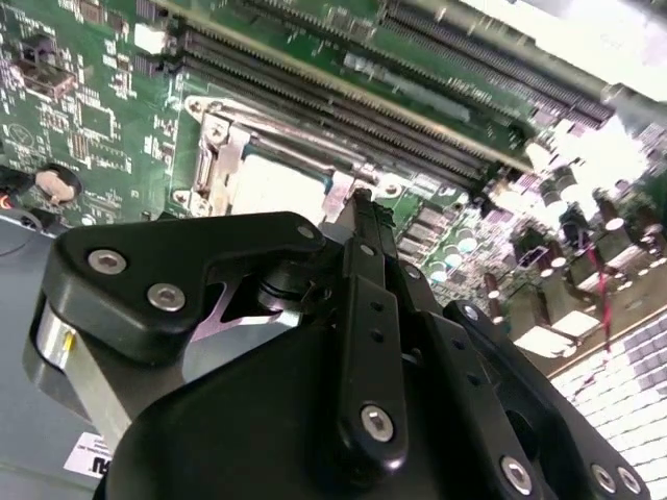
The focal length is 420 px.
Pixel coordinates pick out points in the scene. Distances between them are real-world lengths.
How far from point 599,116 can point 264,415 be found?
5.92 inches

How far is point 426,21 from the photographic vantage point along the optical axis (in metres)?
0.134

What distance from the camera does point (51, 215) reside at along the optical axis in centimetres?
24.4

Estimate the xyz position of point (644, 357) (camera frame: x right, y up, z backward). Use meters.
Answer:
(0.171, -0.060, -0.223)

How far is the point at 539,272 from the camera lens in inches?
7.83

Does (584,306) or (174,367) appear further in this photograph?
(584,306)

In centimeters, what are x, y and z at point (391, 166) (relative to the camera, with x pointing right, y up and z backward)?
(2.6, 3.6, -18.3)

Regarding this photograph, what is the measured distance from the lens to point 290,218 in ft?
0.375

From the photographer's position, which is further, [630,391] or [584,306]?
[630,391]

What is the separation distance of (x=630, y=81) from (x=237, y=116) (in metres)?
0.139

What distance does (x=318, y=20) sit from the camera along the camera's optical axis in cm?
14.7

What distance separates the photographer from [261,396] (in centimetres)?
6.6

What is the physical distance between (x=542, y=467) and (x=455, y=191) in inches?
4.96

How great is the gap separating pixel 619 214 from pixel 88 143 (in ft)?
0.825

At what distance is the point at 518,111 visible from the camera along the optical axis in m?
0.157

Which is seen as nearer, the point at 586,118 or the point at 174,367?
the point at 174,367

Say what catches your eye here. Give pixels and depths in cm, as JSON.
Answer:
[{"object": "cpu", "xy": [275, 186], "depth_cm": 19.2}]

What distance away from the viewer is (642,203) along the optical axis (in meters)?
0.175
